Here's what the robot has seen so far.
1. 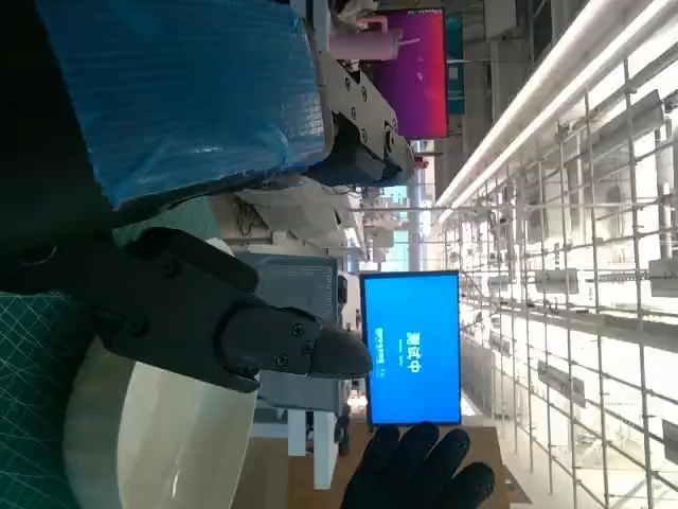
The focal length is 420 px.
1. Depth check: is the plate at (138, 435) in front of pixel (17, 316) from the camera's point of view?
No.
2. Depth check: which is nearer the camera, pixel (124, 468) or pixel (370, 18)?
Pixel (124, 468).
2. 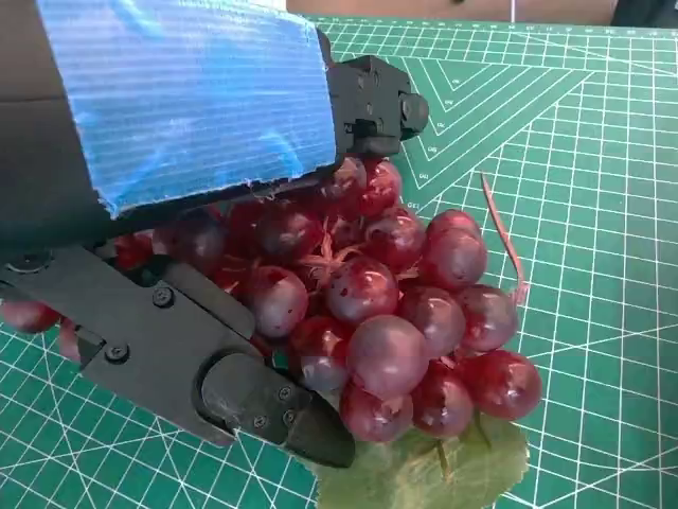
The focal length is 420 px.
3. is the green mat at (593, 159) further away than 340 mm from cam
No.
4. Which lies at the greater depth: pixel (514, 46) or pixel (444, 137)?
Pixel (514, 46).
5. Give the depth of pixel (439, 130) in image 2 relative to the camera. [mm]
191 mm.
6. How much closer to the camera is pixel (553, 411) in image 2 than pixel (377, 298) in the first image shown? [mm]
1348 mm.
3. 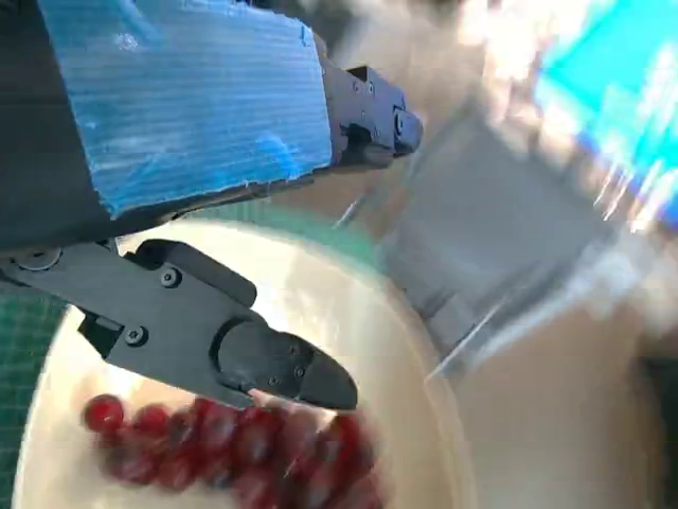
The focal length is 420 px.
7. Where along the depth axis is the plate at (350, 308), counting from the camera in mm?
334 mm.
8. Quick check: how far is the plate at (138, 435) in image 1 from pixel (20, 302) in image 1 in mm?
151 mm.
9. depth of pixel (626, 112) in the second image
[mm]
180 mm.
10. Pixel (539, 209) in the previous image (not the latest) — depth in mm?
158 mm.
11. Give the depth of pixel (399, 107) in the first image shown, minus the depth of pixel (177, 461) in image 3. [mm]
1562 mm.
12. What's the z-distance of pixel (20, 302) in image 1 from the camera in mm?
210 mm.
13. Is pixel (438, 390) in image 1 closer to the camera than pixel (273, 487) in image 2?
No.
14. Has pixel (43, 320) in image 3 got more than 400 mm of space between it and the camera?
No.
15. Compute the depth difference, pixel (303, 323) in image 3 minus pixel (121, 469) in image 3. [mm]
126 mm.
